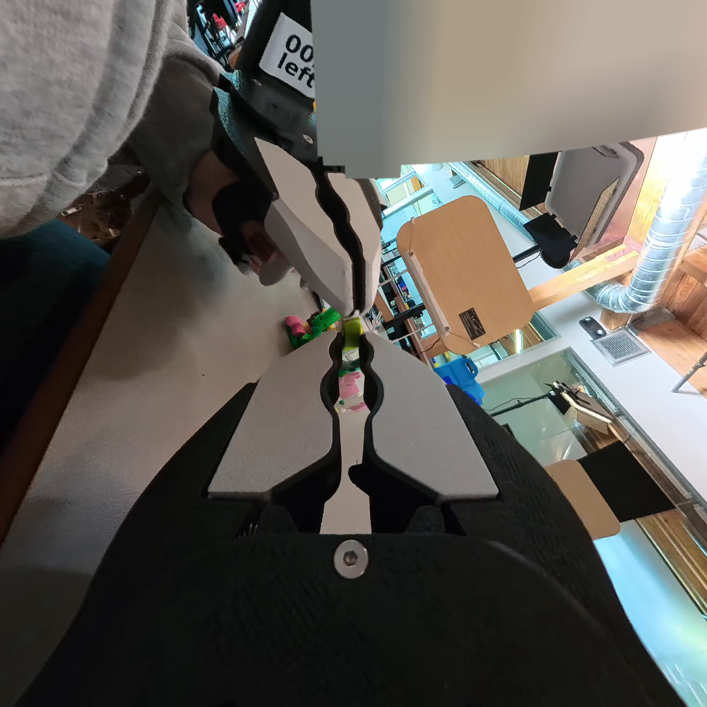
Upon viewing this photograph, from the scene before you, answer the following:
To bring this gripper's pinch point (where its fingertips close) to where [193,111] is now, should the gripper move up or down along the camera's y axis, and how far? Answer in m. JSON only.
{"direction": "up", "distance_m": 0.134}

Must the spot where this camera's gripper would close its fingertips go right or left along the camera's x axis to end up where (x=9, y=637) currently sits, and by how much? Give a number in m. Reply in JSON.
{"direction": "left", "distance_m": 0.080}

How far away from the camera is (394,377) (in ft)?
0.32

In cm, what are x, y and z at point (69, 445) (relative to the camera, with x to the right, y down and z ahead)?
(-9.2, 2.9, 9.6)

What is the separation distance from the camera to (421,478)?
6.7cm

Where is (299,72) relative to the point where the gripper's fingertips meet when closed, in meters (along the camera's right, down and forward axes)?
(-0.030, -0.151, 0.023)

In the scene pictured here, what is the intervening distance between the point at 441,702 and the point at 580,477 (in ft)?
6.13

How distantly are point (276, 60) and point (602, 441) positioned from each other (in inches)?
173.69

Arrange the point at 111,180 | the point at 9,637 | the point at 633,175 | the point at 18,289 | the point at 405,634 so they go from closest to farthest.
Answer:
the point at 405,634 < the point at 9,637 < the point at 18,289 < the point at 111,180 < the point at 633,175

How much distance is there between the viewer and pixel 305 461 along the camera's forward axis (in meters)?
0.07

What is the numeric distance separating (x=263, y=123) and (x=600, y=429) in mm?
2047

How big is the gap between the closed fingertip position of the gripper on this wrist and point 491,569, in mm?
108

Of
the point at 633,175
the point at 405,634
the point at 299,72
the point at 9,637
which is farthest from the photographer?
the point at 633,175

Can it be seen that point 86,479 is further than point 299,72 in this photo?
No

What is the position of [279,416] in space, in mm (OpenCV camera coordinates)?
(-21, 18, 83)

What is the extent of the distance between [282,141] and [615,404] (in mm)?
4465

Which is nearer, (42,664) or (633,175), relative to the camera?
(42,664)

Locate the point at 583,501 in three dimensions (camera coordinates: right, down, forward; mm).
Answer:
(1087, 698, 1400)

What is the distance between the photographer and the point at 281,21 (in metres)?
0.14

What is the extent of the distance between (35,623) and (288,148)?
0.20 meters

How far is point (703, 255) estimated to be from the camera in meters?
2.50

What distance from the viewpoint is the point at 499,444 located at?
75 mm

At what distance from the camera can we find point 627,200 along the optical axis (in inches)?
105.59

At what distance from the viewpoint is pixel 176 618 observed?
0.04 m

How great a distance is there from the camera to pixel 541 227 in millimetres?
931

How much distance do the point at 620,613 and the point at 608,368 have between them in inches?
180.87
